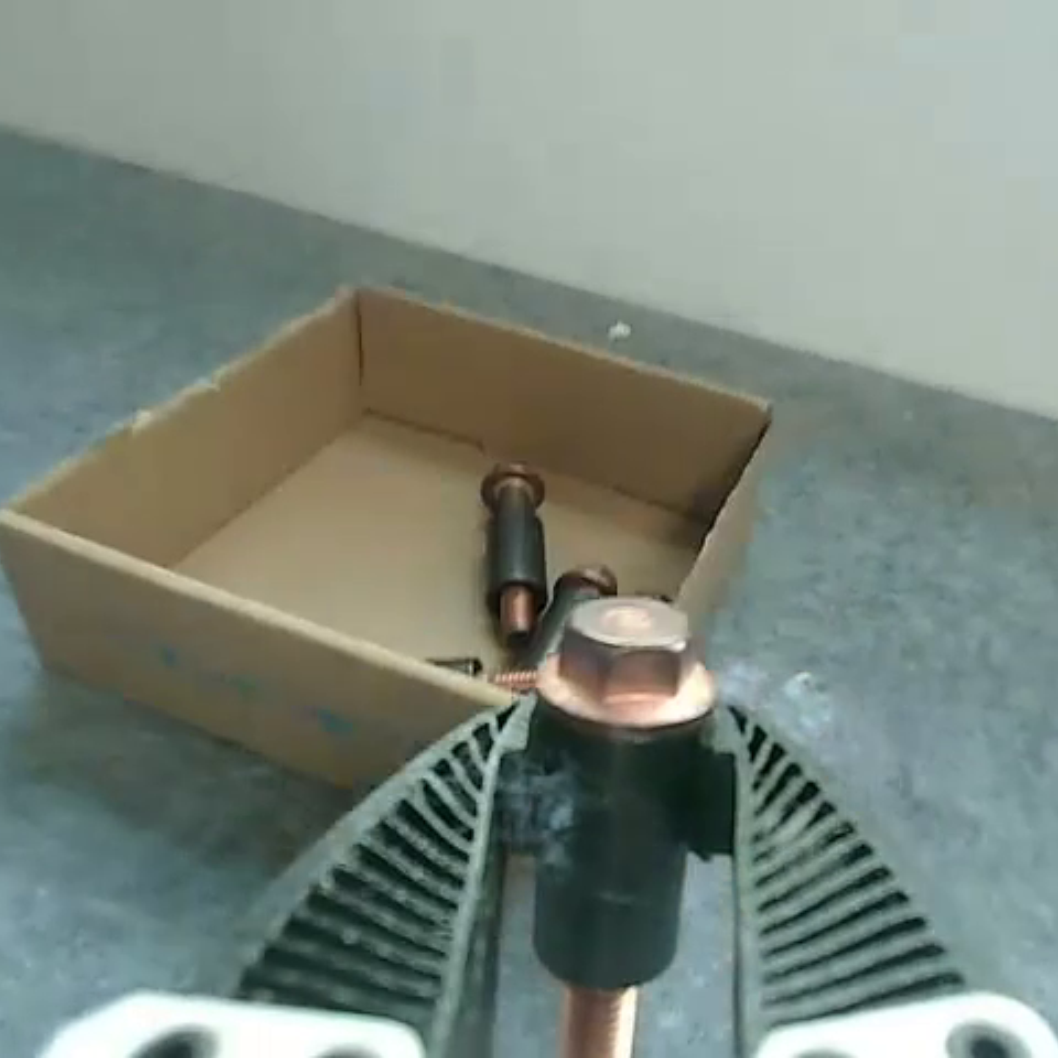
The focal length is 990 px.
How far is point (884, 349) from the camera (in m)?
0.451
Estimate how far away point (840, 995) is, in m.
0.079
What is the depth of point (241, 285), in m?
0.440
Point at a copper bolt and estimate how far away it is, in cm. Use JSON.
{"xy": [596, 1019], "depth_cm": 12.1}
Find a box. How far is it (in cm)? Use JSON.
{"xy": [252, 563], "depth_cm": 29.7}
